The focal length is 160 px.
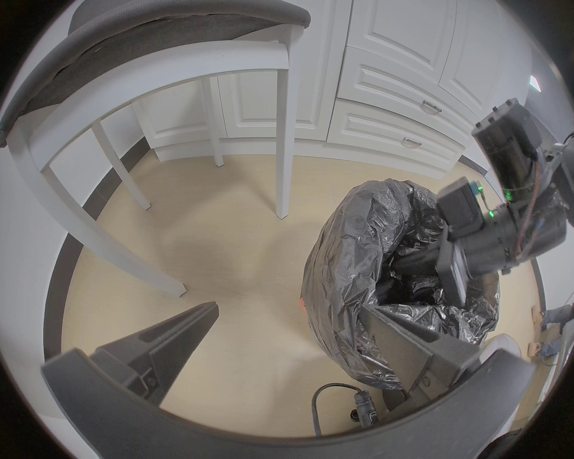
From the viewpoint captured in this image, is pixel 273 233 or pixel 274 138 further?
pixel 274 138

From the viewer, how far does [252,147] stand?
23.89 inches

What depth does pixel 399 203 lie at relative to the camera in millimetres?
161

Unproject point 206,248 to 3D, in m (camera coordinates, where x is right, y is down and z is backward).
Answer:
(-0.211, 0.048, -0.379)

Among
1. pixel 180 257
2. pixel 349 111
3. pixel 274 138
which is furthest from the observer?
pixel 274 138

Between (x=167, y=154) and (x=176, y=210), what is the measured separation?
391 mm

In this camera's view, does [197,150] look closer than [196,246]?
No

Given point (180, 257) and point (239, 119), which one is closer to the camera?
point (180, 257)

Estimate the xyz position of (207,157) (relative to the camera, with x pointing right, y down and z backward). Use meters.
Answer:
(-0.356, -0.328, -0.618)

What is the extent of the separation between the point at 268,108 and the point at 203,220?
0.447 m

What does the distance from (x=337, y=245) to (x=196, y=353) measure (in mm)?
356

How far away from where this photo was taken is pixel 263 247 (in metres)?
0.390

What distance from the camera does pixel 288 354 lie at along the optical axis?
0.257 metres

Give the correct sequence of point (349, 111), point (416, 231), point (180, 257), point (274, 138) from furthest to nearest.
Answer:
point (274, 138) → point (349, 111) → point (180, 257) → point (416, 231)

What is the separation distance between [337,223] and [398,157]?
75.7 cm

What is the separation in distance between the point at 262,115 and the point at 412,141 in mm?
656

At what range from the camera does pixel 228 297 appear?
12.44 inches

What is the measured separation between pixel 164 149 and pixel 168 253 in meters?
0.547

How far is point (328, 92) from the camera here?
1.340ft

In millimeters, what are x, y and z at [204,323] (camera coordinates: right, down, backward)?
(-47, 53, -74)

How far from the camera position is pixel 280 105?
21.0cm

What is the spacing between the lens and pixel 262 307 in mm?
310

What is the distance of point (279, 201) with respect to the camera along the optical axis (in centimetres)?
39.4
